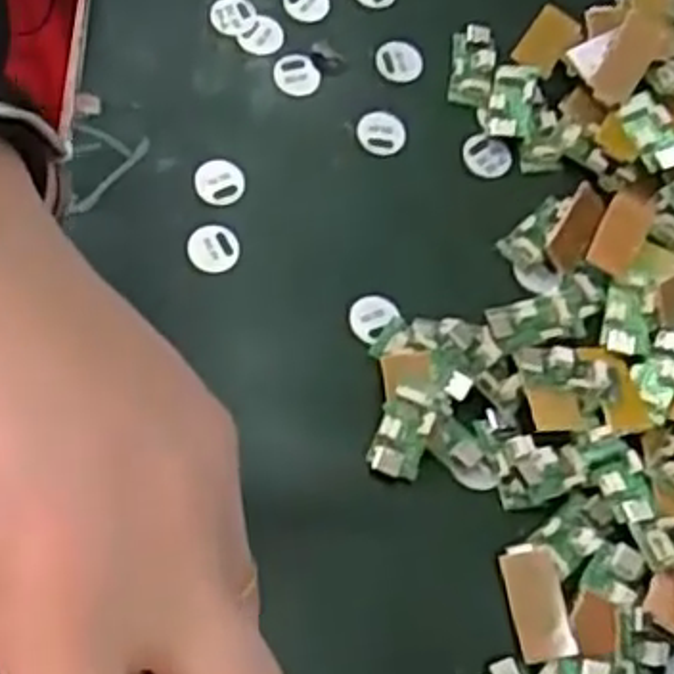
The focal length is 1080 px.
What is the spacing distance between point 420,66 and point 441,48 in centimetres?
1.1

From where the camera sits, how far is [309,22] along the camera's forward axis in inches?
15.99

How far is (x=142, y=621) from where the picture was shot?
0.631ft

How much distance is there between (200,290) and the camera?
354mm

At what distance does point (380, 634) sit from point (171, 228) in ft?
0.474

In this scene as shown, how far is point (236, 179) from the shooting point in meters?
0.371

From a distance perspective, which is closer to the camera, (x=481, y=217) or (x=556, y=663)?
(x=556, y=663)

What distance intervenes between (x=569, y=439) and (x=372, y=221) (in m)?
0.097

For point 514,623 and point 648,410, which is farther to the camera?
point 648,410

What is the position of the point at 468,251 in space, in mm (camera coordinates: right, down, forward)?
(44, -30, 382)

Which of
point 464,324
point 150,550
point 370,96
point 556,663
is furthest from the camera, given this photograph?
point 370,96

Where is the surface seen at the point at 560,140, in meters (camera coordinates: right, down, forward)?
(0.080, -0.072, 0.404)

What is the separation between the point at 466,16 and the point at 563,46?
38 mm

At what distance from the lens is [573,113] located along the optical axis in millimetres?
409

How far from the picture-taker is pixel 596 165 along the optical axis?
403 mm

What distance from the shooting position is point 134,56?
38.0cm

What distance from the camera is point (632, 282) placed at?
1.260 ft

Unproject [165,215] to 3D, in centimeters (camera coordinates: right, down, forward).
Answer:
(-5.8, -4.1, 35.9)

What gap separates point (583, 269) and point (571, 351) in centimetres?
3.4

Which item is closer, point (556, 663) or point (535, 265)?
point (556, 663)

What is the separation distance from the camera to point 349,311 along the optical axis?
0.363 m

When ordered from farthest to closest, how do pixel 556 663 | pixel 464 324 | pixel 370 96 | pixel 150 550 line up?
pixel 370 96
pixel 464 324
pixel 556 663
pixel 150 550

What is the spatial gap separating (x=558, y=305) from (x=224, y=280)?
11.1 cm
